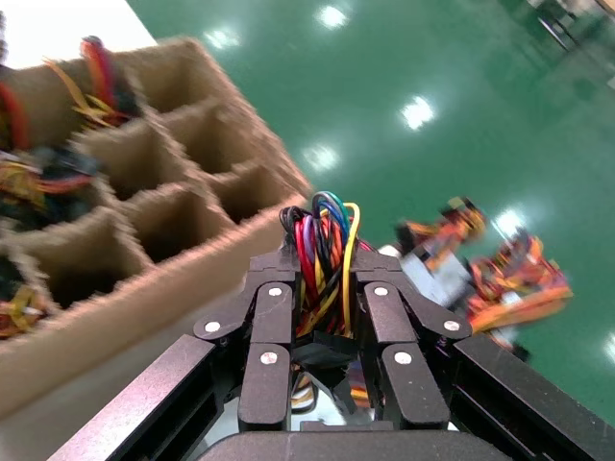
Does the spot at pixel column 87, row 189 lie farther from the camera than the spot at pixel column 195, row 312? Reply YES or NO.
NO.
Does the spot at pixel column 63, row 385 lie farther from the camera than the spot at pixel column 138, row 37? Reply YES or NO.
NO.
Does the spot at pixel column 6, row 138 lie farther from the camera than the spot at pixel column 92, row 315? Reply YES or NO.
YES.
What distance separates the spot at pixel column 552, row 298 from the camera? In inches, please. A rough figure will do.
From where the picture was taken, the spot at pixel column 552, row 298 is about 16 inches away.
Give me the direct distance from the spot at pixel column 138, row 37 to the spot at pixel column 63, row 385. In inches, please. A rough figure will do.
The spot at pixel column 138, row 37 and the spot at pixel column 63, row 385 sit about 26 inches from each other.
